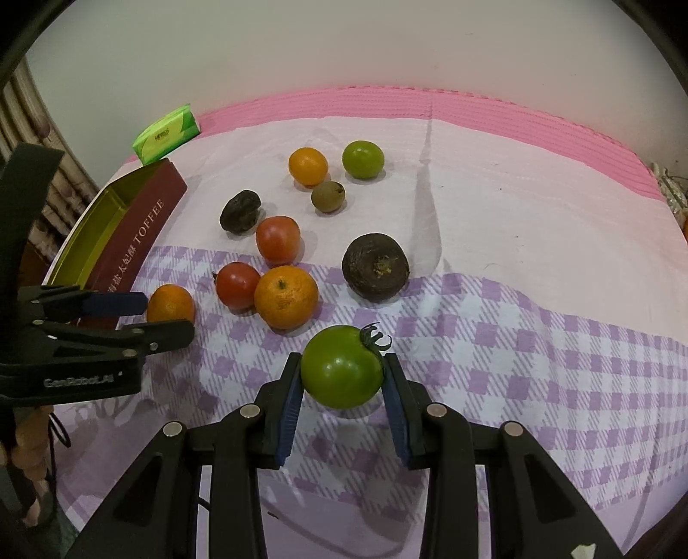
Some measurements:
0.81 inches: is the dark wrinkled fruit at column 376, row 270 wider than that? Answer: Yes
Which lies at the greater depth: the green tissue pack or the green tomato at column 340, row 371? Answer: The green tissue pack
